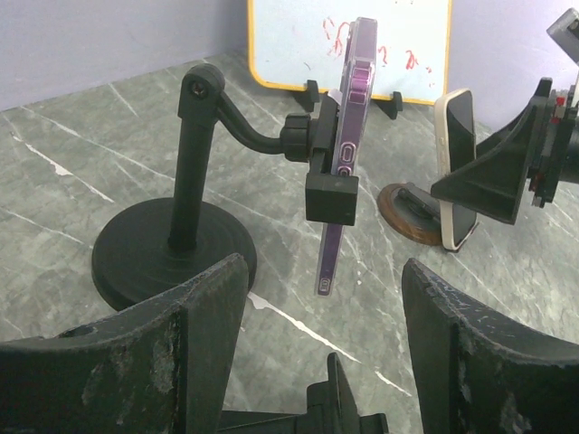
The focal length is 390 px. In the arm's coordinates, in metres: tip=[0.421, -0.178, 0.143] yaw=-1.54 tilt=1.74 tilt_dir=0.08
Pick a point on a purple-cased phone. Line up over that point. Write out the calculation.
Purple-cased phone: at (357, 79)
Spot straight below the gripper: (258, 411)
Error right in the image ~ -0.005 m (measured parallel to the ground, though from here the point appears right of the landing spot)
Error up in the image ~ 0.044 m
Image right, in the arm's axes = (cos(yaw), sin(yaw)) = (cos(-1.54), sin(-1.54)) = (0.031, -1.000)
Image up, in the arm's axes = (-sin(yaw), cos(yaw)) = (1.000, 0.031)
Move = error right * image right + error up * image up = -0.005 * (0.031, -1.000) + 0.044 * (1.000, 0.031) = (0.044, 0.006) m
Target = tip + move = (0.421, -0.178) + (0.044, 0.006) = (0.465, -0.172) m
Length of the move = sqrt(0.044**2 + 0.006**2) = 0.044 m
Lined up already (within 0.02 m)? 0.044 >= 0.02, so no
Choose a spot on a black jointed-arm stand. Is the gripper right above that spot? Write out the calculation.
Black jointed-arm stand: at (173, 234)
Spot straight below the gripper: (258, 411)
Error right in the image ~ -0.080 m
Error up in the image ~ 0.093 m
Image right, in the arm's axes = (cos(yaw), sin(yaw)) = (cos(-1.54), sin(-1.54)) = (0.031, -1.000)
Image up, in the arm's axes = (-sin(yaw), cos(yaw)) = (1.000, 0.031)
Move = error right * image right + error up * image up = -0.080 * (0.031, -1.000) + 0.093 * (1.000, 0.031) = (0.091, 0.083) m
Target = tip + move = (0.421, -0.178) + (0.091, 0.083) = (0.512, -0.095) m
Length of the move = sqrt(0.091**2 + 0.083**2) = 0.123 m
Lined up (within 0.02 m)? 0.123 >= 0.02, so no
